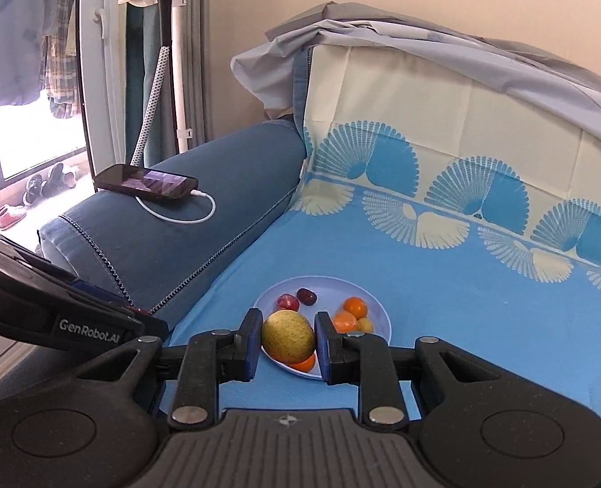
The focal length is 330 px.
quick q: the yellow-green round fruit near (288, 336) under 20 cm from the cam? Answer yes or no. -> Yes
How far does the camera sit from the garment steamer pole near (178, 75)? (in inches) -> 33 in
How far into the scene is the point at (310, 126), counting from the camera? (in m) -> 0.83 m
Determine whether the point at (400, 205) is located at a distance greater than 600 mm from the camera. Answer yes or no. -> Yes
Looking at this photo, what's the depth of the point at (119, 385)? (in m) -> 0.06 m
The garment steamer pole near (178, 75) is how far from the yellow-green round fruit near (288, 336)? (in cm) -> 94 cm
